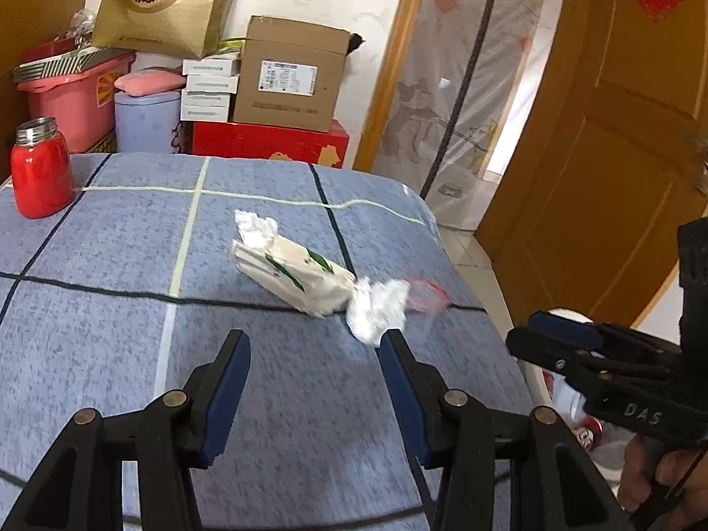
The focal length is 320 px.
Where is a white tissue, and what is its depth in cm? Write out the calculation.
Pixel: (376, 305)
Opposite edges: (371, 346), (380, 283)
Size in pixels = √((380 - 371)² + (346 - 283)²) = 64 px
Real size ≈ 4.8 cm
Depth = focal length · real size / size in pixels = 320 · 4.8 / 64 = 24.0 cm
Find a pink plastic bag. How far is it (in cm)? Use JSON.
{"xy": [145, 81], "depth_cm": 60.8}
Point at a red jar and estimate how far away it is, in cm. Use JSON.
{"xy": [51, 181], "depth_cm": 25.3}
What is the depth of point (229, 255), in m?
0.282
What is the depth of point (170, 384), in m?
0.174
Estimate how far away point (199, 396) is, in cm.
7.8
